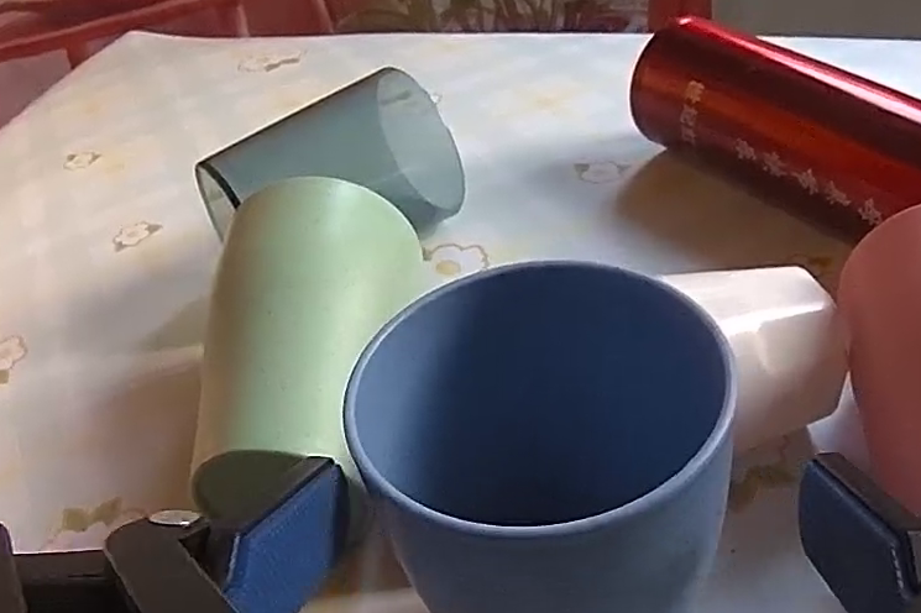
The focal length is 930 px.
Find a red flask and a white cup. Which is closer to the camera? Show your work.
Red flask: pixel (847, 145), depth ≈ 34.1 cm
White cup: pixel (773, 349), depth ≈ 25.3 cm
Comparison: 25.3 < 34.1
Closer to the camera: white cup
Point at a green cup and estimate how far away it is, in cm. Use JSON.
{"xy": [303, 330], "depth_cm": 25.8}
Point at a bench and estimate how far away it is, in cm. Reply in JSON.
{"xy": [0, 281], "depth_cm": 38.6}
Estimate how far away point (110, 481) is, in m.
0.284
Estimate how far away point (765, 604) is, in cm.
23.6
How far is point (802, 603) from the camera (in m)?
0.235
